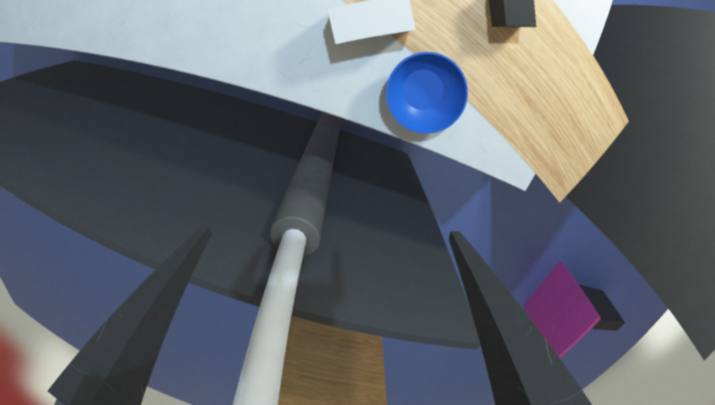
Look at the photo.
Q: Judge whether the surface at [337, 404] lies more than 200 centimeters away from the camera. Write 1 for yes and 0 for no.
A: 0
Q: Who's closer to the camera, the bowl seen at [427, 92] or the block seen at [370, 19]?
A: It's the block.
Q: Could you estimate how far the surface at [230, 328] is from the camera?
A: About 200.2 centimeters.
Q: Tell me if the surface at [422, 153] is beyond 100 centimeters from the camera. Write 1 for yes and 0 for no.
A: 1
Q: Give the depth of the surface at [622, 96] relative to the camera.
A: Around 56.3 centimeters.
